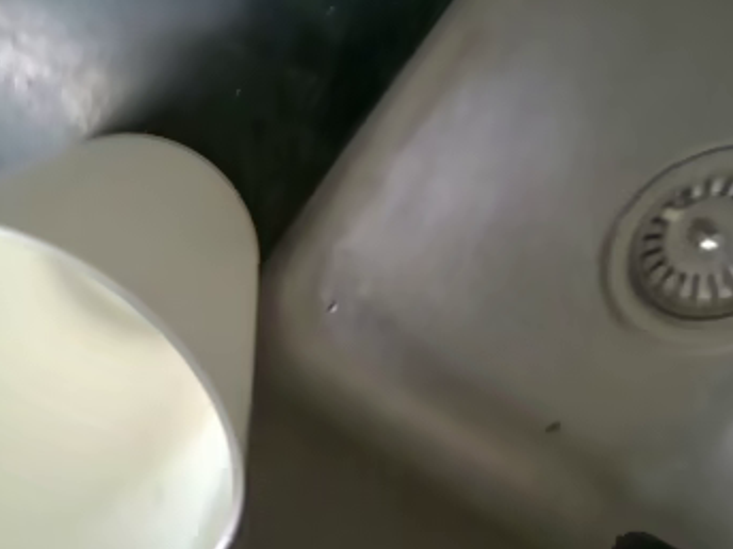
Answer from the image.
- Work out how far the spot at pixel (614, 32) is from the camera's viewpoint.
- About 16.1 cm.
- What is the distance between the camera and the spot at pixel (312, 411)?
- About 20.6 cm.
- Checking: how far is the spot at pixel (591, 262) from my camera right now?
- About 18.5 cm.
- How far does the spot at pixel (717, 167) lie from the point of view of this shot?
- About 17.4 cm.
